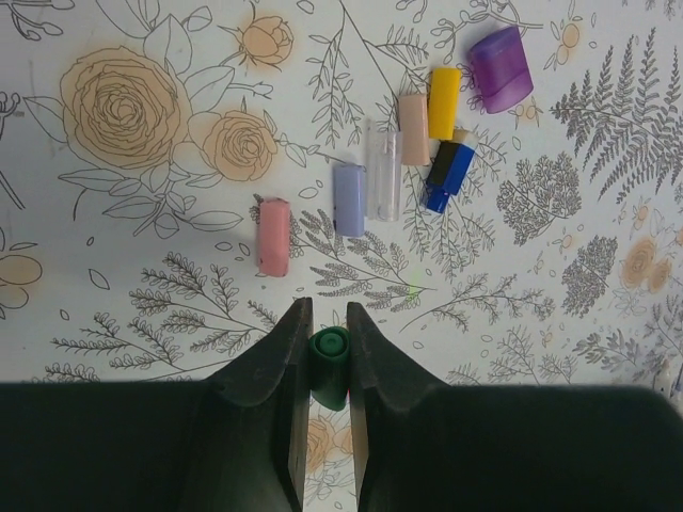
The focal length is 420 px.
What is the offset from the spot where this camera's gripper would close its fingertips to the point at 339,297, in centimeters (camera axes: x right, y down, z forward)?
(0.5, 0.0, 5.5)

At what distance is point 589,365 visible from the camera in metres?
0.336

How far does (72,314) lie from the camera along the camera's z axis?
0.502 feet

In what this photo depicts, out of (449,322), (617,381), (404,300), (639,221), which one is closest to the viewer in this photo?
(404,300)

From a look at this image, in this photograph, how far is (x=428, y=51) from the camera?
0.183 metres

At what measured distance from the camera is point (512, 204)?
0.237m

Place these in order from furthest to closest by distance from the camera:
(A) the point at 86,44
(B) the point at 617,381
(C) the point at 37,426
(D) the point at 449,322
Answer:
(B) the point at 617,381, (D) the point at 449,322, (A) the point at 86,44, (C) the point at 37,426

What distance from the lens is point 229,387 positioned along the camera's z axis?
74 mm

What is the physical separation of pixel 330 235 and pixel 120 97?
97 mm

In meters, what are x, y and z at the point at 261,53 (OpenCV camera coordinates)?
(-0.026, -0.076, 0.153)

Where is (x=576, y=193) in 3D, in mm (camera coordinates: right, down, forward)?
(152, -41, 260)

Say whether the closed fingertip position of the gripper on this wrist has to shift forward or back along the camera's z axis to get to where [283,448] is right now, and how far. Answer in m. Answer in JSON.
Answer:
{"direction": "back", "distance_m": 0.087}

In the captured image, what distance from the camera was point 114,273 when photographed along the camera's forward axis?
15.5cm

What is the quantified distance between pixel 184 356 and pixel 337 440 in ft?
0.348

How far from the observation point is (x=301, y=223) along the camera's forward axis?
183 mm

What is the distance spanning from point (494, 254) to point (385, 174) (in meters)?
0.094

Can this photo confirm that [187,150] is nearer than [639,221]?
Yes

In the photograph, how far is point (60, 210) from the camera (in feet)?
0.462

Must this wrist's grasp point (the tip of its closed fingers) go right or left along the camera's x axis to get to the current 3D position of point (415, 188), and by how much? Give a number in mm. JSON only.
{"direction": "right", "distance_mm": 41}

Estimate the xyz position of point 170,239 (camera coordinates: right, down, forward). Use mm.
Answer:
(-63, -8, 160)

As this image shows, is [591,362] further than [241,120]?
Yes

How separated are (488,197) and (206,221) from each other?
0.489 ft

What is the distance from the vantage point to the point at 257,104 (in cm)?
15.9

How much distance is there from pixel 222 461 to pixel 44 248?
13.6 centimetres

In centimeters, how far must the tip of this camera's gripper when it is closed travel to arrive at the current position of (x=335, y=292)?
5.3

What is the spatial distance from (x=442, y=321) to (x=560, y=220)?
0.102 meters

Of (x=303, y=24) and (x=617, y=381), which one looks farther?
(x=617, y=381)
